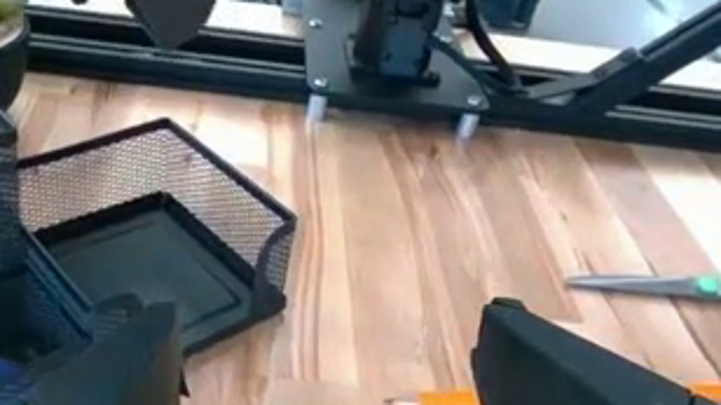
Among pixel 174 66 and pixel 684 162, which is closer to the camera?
pixel 174 66

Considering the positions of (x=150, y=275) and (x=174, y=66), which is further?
(x=174, y=66)

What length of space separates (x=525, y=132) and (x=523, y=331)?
1.526 feet

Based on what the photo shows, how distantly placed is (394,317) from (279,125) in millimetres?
182

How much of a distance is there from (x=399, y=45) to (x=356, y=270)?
0.19 meters

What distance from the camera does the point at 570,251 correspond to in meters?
0.44

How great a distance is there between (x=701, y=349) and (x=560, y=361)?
339 mm

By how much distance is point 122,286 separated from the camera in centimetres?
33.9

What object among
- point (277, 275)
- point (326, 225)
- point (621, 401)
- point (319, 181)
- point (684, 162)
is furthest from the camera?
point (684, 162)

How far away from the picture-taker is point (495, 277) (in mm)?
406

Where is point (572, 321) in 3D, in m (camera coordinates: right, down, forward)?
(0.103, 0.059, 0.389)

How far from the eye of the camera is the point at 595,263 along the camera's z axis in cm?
43.5

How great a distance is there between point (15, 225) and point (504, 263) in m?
0.25

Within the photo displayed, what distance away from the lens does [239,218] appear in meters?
0.39

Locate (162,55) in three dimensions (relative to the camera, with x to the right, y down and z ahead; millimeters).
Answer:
(-137, -102, 512)

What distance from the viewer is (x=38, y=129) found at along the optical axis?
1.436 ft

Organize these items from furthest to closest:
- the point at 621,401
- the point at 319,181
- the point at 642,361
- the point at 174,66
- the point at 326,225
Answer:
the point at 174,66 > the point at 319,181 > the point at 326,225 > the point at 642,361 > the point at 621,401

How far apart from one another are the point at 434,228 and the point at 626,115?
0.21 metres

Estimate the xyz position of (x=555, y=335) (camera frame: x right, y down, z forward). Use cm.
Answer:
(2.4, 1.6, 9.6)

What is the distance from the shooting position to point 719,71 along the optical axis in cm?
70.5

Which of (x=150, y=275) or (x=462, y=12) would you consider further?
(x=462, y=12)

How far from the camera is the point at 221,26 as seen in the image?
23.63 inches

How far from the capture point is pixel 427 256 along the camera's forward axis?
0.41 meters
